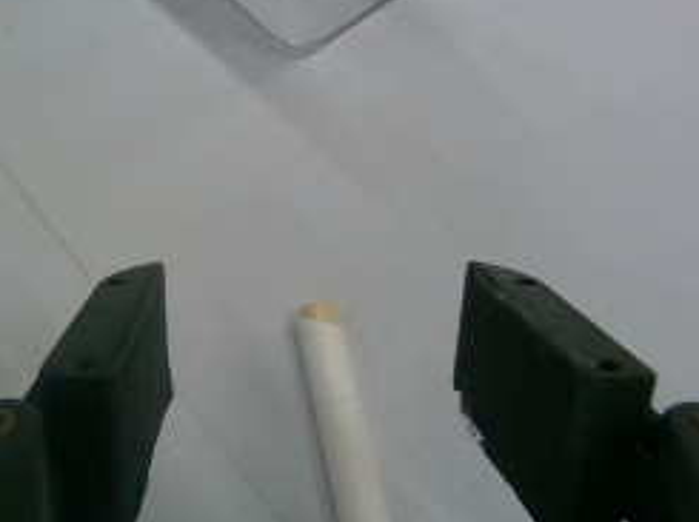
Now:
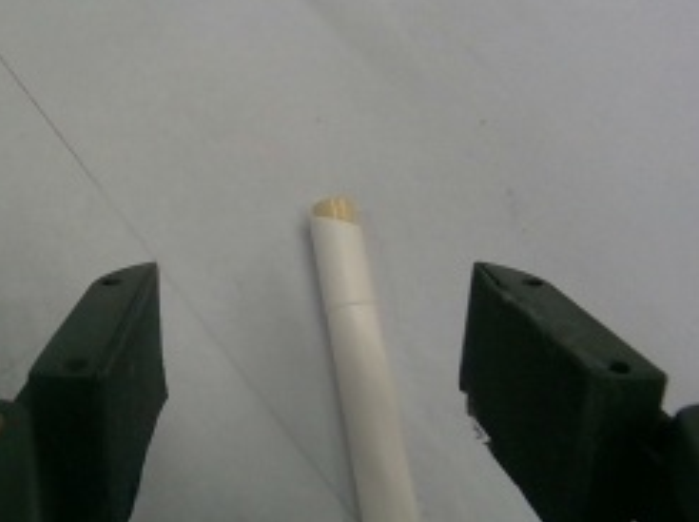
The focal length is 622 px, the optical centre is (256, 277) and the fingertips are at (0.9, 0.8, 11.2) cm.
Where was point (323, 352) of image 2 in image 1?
[313, 446]
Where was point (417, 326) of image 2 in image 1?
[399, 414]
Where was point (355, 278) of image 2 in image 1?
[340, 375]
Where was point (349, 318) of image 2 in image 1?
[336, 412]
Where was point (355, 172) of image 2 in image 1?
[337, 276]
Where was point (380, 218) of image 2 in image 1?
[361, 319]
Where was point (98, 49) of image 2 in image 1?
[100, 167]
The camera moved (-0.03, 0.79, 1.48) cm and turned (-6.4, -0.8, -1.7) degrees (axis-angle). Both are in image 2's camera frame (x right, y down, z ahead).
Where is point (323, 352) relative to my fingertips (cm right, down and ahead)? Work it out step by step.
Same point in image 1: (313, 446)
Lens distortion: small
Corrected for the turn = (313, 446) rotated by (6.4, 0.8, 1.7) degrees = (316, 375)
Shift in y = 375 − 352 = 23 px
Pixels from centre = 375 − 277 = 98 px
Depth = (focal length × move down − pixels from centre × move ahead) ÷ shift = (622 × 0.79 − 98 × 1.48) ÷ 23 = (491.38 − 145.04) ÷ 23 = 346.34 ÷ 23 = 15.1 cm
Right of the camera = (x − centre x) × depth ÷ focal length = (323 − 256) × 15.1 ÷ 622 = 1.6 cm
Down from the camera = (y − centre y) × depth ÷ focal length = (352 − 277) × 15.1 ÷ 622 = 1.8 cm
Offset = (right, down, depth) − fingertips = (1.6, 1.8, 15.1) − (0.9, 0.8, 11.2) = (0.7, 1.0, 3.9) cm
Would the fingertips close on that exact spot? no
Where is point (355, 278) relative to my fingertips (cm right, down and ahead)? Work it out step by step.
Same point in image 1: (340, 375)
Lens distortion: small
Corrected for the turn = (340, 375) rotated by (6.4, 0.8, 1.7) degrees = (346, 307)
Shift in y = 307 − 278 = 29 px
Pixels from centre = 307 − 277 = 30 px
Depth = (focal length × move down − pixels from centre × move ahead) ÷ shift = (622 × 0.79 − 30 × 1.48) ÷ 29 = (491.38 − 44.4) ÷ 29 = 446.98 ÷ 29 = 15.4 cm
Right of the camera = (x − centre x) × depth ÷ focal length = (355 − 256) × 15.4 ÷ 622 = 2.5 cm
Down from the camera = (y − centre y) × depth ÷ focal length = (278 − 277) × 15.4 ÷ 622 = 0.0 cm
Offset = (right, down, depth) − fingertips = (2.5, 0.0, 15.4) − (0.9, 0.8, 11.2) = (1.6, -0.8, 4.2) cm
Would the fingertips close on that exact spot? no
